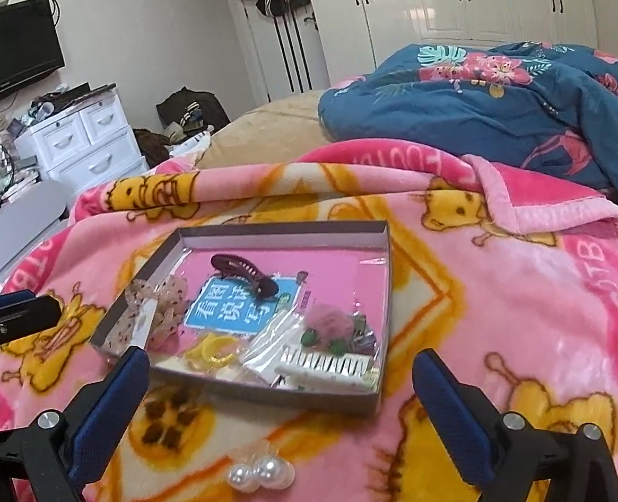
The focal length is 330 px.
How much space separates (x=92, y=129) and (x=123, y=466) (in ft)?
5.115

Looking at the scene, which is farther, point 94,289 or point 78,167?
point 78,167

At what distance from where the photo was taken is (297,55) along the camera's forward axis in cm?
284.4

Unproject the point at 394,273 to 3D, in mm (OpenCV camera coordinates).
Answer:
(97, 25, 360)

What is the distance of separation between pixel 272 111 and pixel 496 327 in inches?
48.73

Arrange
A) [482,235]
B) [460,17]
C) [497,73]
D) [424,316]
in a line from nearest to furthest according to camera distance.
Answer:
[424,316] → [482,235] → [497,73] → [460,17]

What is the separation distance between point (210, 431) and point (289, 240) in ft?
0.854

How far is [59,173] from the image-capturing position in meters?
1.097

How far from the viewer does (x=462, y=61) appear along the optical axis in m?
0.489

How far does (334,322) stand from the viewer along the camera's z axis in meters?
0.244

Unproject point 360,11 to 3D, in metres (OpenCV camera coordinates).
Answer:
(0.438, -1.842, 1.989)

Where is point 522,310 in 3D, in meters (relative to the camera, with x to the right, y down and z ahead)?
(0.214, 0.057, 0.270)

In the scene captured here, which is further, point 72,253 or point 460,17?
point 460,17

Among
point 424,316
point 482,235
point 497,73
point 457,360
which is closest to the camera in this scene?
point 457,360

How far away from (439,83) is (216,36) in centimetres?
288.9

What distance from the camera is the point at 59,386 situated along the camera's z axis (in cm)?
27.6

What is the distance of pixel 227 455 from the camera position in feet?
0.698

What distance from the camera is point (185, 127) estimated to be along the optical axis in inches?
77.81

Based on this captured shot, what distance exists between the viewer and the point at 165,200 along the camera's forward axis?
0.543 metres

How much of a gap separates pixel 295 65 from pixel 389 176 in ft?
9.931

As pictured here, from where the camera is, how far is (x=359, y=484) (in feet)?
0.606

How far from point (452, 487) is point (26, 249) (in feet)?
4.726

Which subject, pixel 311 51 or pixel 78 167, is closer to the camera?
pixel 78 167
